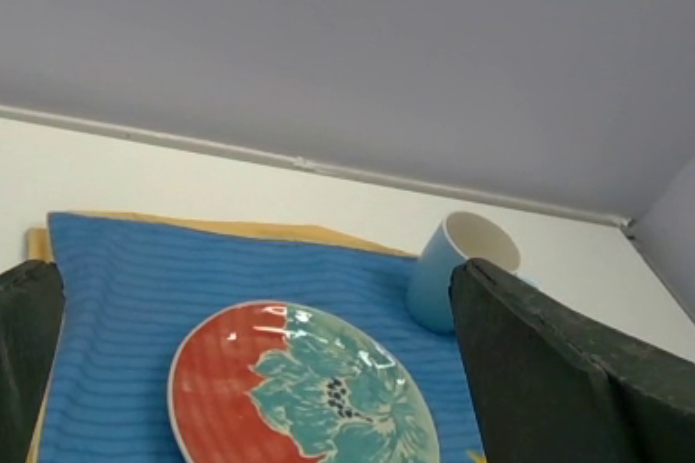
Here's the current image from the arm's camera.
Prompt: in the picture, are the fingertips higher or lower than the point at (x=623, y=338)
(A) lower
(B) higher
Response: B

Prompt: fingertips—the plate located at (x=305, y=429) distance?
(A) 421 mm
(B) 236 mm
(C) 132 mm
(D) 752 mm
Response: A

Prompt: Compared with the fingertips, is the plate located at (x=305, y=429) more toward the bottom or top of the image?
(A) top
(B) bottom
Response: B

